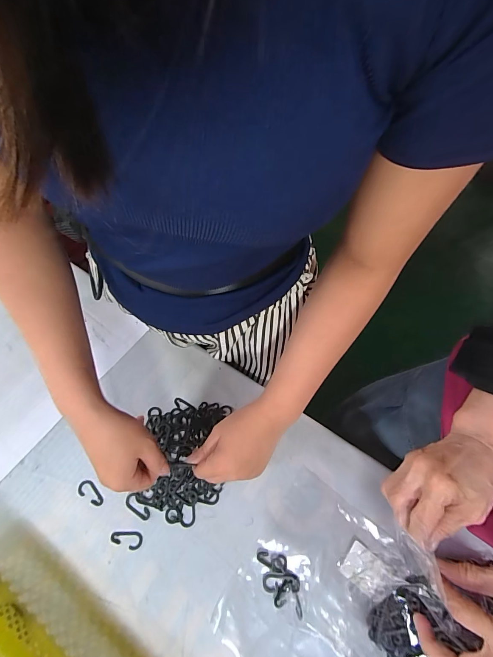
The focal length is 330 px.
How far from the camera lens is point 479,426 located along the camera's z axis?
0.29 m

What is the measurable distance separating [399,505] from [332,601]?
0.569ft

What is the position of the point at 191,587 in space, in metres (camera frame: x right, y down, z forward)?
(-0.062, 0.296, 0.367)

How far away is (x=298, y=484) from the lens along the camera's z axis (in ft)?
1.38

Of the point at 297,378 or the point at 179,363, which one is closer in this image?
the point at 297,378

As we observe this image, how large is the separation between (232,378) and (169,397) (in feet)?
0.31

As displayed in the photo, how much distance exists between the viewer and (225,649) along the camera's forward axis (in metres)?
0.34

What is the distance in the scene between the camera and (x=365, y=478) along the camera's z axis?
1.406 ft

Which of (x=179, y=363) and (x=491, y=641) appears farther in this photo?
(x=179, y=363)

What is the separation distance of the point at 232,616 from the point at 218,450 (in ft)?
0.63

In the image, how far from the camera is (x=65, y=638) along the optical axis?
34.1 cm

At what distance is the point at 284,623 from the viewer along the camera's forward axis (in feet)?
1.17

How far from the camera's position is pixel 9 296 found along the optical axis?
11.01 inches

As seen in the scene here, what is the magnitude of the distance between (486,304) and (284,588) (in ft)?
5.68

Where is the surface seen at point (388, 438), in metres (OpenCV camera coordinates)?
(0.225, 0.175, 0.513)

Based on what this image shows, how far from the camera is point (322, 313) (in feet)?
1.05

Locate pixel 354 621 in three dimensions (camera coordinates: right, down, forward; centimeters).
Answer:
(12.0, 32.5, 35.6)

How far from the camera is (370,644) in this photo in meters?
0.34

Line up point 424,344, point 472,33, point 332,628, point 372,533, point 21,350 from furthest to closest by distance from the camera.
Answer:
point 424,344, point 21,350, point 372,533, point 332,628, point 472,33

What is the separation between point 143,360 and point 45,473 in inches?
7.31

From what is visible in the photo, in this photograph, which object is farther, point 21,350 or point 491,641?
point 21,350

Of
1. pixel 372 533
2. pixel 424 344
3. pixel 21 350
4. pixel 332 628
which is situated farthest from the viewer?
pixel 424 344

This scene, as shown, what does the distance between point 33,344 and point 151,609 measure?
0.32 m
